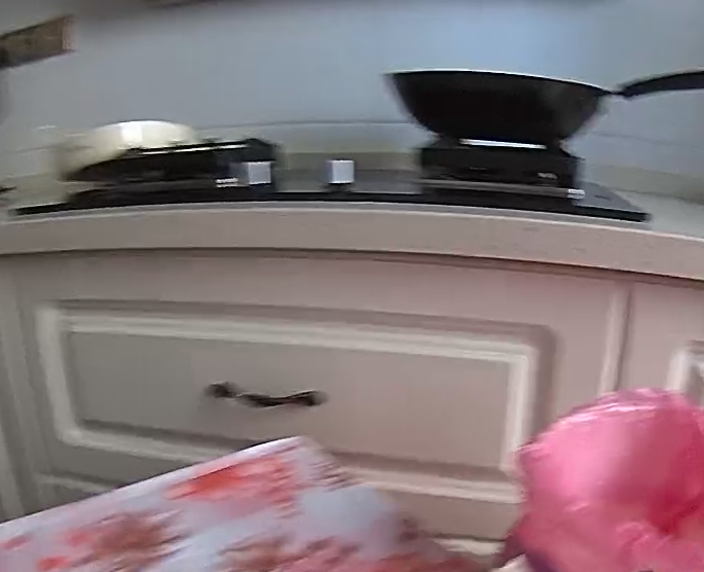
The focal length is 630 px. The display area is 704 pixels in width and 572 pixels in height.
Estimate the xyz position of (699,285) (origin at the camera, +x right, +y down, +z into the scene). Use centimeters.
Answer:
(33.3, -1.3, 54.9)

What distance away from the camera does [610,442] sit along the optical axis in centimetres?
47.2

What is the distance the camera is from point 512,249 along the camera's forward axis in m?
0.567

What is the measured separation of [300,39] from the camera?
45.69 inches

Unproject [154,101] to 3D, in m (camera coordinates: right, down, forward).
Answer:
(-0.409, -0.401, 1.259)

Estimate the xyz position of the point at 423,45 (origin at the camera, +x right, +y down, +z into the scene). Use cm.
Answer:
(12.9, -44.7, 110.9)

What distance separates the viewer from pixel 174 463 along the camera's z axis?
2.474 feet

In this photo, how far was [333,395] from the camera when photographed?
67.9 centimetres

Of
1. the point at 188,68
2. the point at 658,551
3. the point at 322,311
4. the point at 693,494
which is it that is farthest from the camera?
the point at 188,68

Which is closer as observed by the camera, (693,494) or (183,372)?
(693,494)

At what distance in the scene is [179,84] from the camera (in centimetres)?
123.9

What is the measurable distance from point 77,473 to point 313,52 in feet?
2.781

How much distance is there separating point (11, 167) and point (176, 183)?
81.7 cm

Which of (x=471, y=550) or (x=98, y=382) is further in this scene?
(x=98, y=382)

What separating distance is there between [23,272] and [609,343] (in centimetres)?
69.7

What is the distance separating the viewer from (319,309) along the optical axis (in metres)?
0.658

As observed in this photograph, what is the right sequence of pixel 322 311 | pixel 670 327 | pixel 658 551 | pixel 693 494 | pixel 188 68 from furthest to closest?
1. pixel 188 68
2. pixel 322 311
3. pixel 670 327
4. pixel 693 494
5. pixel 658 551

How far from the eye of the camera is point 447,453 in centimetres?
66.3

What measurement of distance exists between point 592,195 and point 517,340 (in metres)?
0.273

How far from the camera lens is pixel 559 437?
1.444ft

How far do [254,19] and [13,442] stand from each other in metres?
0.884

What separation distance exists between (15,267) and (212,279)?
292mm

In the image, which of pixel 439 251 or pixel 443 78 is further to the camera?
pixel 443 78
